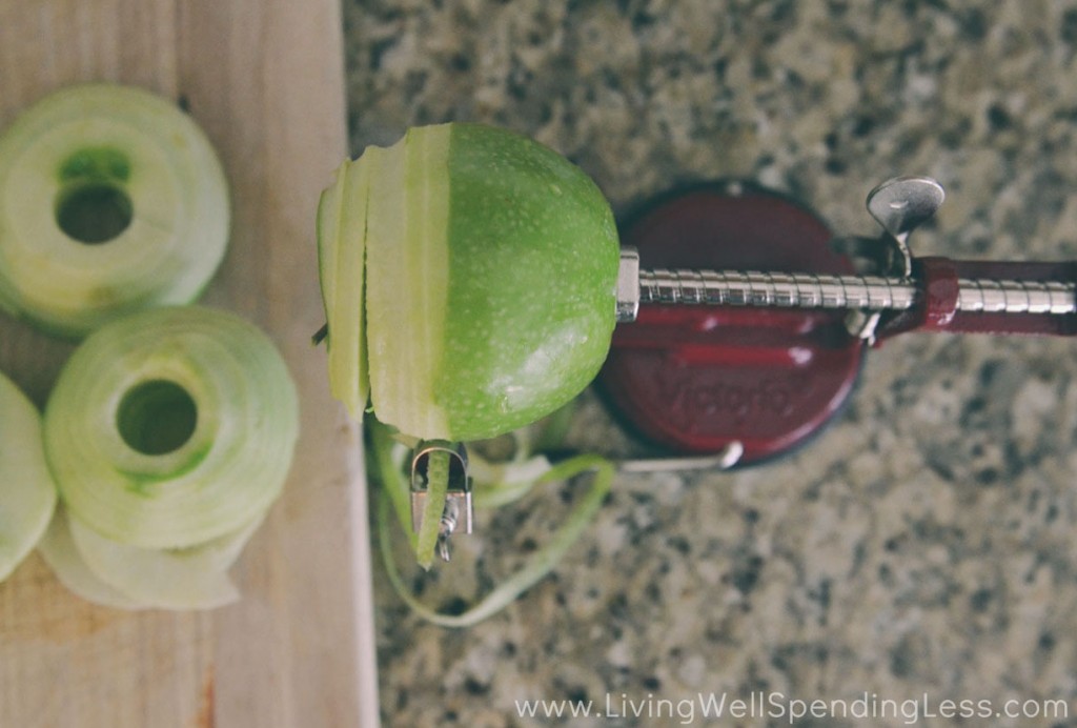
Prompt: What's the length of the vector from the red metal peeler base near (730,344) to pixel (12,543)?
Response: Roughly 20.7 cm in a straight line.

Prompt: Who's closer to the camera, pixel (659,549) or pixel (12,543)?
Response: Should be pixel (12,543).

Prompt: Which is at a greater distance from the camera, pixel (1035,350) or pixel (1012,289)?
Response: Pixel (1035,350) is further away.

Prompt: How far into the scene is the red metal peeler base, counting from the camera?
Response: 38.7 cm.

Prompt: What's the spatial distance between pixel (659,549) and pixel (1035,350)?
Response: Roughly 13.7 cm in a straight line.

